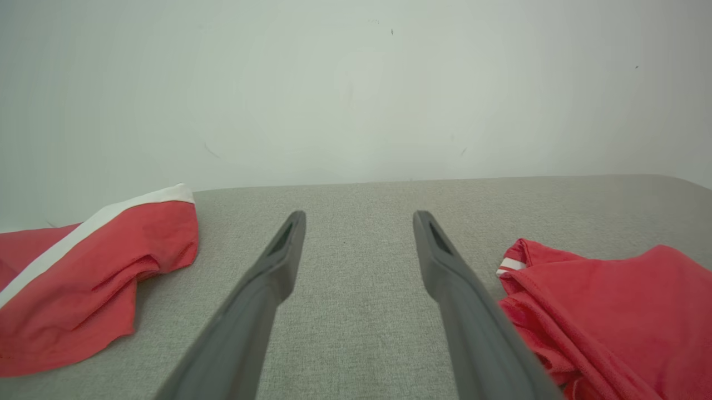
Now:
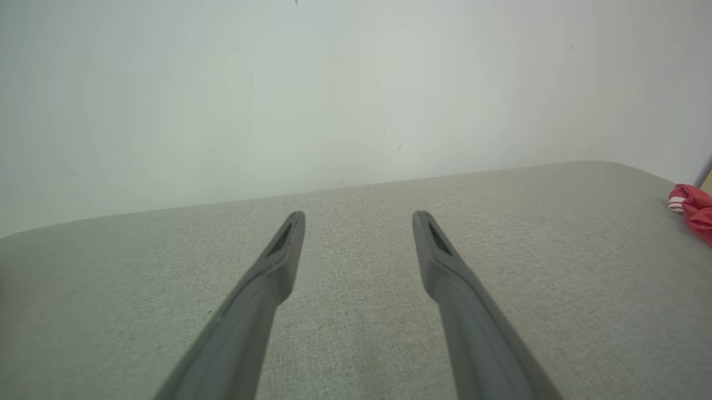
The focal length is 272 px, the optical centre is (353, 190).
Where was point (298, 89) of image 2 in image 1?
[385, 98]
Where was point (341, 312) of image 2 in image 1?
hidden
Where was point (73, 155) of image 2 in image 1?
[216, 142]
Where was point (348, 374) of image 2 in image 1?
hidden
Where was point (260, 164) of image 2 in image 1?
[347, 158]
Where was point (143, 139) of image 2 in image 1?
[266, 133]
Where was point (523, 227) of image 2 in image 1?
[570, 217]
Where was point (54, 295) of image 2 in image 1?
[240, 227]
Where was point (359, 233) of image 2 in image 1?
[436, 209]
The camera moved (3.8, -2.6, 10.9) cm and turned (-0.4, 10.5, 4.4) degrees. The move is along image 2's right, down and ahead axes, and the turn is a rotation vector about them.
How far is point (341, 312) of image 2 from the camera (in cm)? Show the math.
In image 1: hidden, so can't triangulate
Depth ≈ 18.6 cm
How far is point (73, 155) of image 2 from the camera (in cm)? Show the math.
In image 1: (216, 142)
Lens distortion: too large to triangulate
Depth ≈ 40.8 cm
